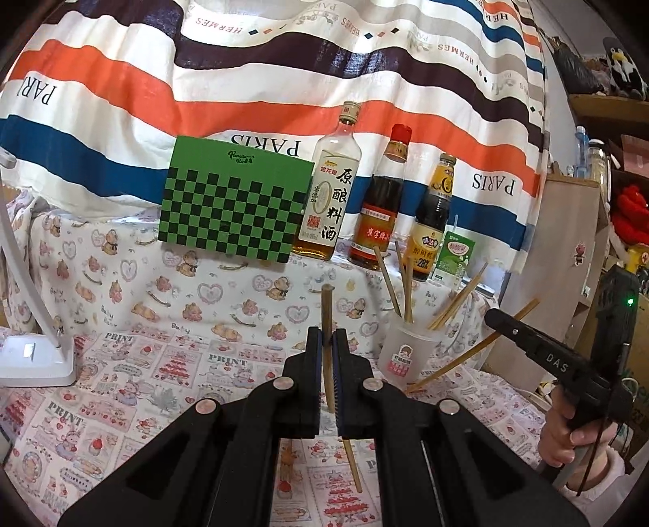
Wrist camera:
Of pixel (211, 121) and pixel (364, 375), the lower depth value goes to pixel (364, 375).
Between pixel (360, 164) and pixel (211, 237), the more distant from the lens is pixel (360, 164).
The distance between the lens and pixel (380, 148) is 0.375 m.
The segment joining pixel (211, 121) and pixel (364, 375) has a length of 0.375 m.
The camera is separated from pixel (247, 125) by 0.339 m.
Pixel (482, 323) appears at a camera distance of 0.517 m.
